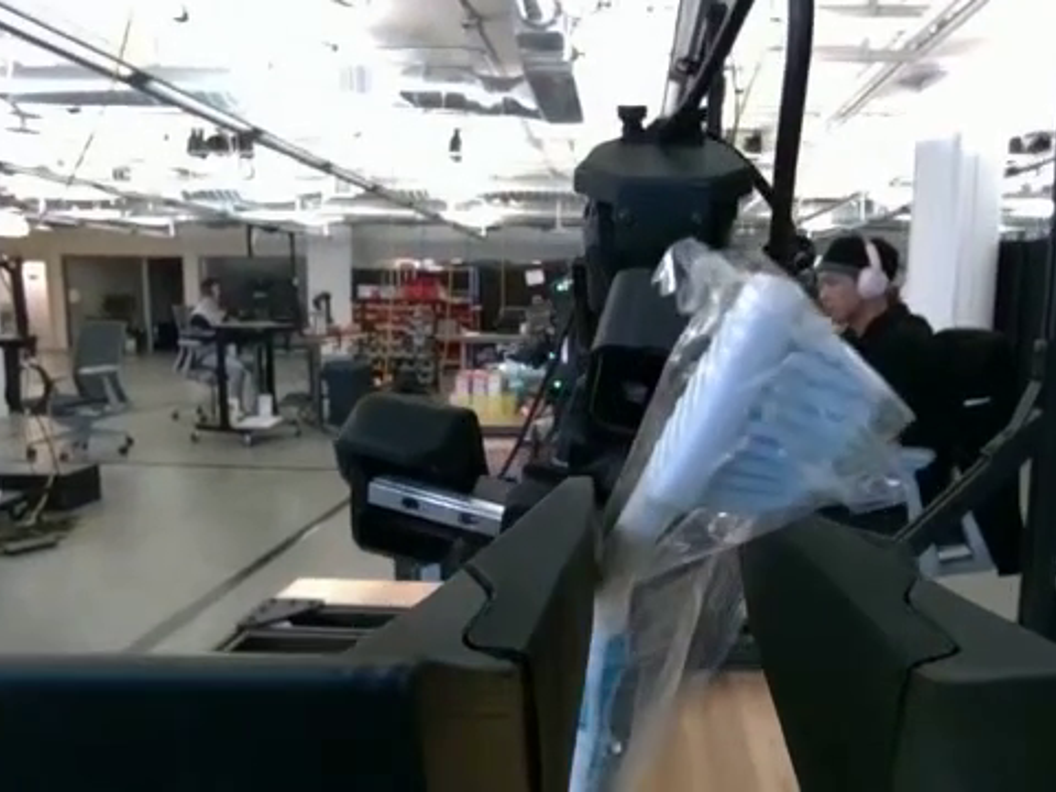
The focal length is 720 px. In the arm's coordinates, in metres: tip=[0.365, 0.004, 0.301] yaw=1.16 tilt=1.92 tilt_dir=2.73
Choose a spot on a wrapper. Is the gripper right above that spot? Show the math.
Wrapper: at (775, 419)
Where the gripper would land: (672, 575)
Gap right in the image ≈ 0.011 m
Gap up in the image ≈ -0.023 m (measured parallel to the ground, though from here the point appears above the landing spot)
Image right, in the arm's axes = (cos(yaw), sin(yaw)) = (cos(1.16), sin(1.16)) = (0.399, 0.917)
Image up, in the arm's axes = (-sin(yaw), cos(yaw)) = (-0.917, 0.399)
Move = gap right × image right + gap up × image up = 0.011 × (0.399, 0.917) + (-0.023) × (-0.917, 0.399) = (0.025, 0.001) m
Goal = tip + move = (0.365, 0.004) + (0.025, 0.001) = (0.390, 0.005) m
Length of the move = √(0.025² + 0.001²) = 0.025 m
Lined up (within 0.02 m)? 0.025 ≥ 0.02, so no
